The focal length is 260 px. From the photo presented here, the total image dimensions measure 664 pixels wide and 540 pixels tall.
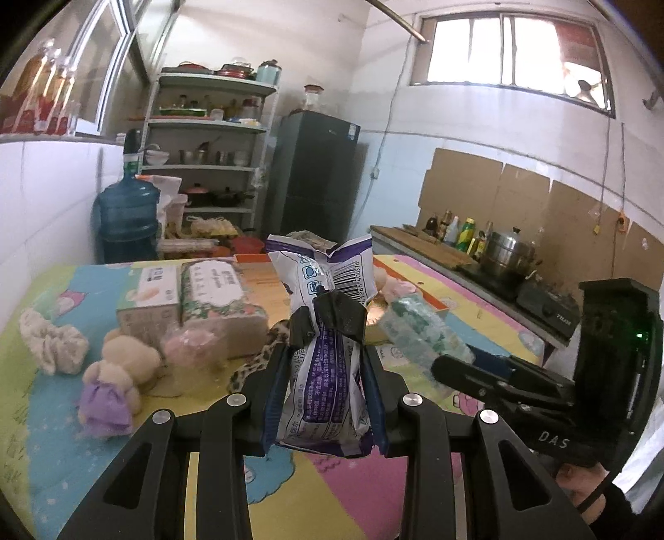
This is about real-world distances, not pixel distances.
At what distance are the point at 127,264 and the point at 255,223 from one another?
1985mm

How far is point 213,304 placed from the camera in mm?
231

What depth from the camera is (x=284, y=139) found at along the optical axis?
6.425 feet

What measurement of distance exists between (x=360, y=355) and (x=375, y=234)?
54.11 inches

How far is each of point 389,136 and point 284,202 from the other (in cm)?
109.3

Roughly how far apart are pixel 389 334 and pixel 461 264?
3.433ft

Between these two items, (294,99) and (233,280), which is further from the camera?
(294,99)

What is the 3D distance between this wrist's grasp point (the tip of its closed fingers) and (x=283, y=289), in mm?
284

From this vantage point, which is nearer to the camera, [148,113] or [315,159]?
[148,113]

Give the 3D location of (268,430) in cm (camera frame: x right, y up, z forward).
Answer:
(-1.9, -4.8, 7.2)

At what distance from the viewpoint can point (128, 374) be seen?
15.6cm

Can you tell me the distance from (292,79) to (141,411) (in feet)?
8.971

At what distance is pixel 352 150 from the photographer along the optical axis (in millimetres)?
2010

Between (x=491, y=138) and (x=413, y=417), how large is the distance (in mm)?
1846

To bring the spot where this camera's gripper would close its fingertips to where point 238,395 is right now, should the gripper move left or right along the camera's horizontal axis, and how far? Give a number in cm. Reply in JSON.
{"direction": "left", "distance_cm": 3.1}

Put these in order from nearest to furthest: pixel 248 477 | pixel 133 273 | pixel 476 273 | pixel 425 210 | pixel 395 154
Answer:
pixel 248 477 → pixel 133 273 → pixel 476 273 → pixel 425 210 → pixel 395 154

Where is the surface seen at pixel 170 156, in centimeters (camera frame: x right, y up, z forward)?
(-125.9, 101.9, 158.2)

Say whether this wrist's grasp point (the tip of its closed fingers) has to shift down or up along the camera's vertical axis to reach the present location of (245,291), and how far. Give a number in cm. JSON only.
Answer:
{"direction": "up", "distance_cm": 2.6}

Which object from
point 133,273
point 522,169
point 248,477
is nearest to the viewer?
point 248,477

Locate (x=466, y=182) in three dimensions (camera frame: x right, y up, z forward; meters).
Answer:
(0.922, 0.677, 1.426)

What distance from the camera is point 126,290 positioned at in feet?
0.655

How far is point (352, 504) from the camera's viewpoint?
13.5 cm

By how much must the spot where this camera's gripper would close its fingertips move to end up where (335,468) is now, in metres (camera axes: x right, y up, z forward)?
(0.007, -0.110, 0.033)

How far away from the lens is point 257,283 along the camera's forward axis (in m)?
0.407

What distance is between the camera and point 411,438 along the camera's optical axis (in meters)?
0.065

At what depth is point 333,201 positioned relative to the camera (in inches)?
87.44
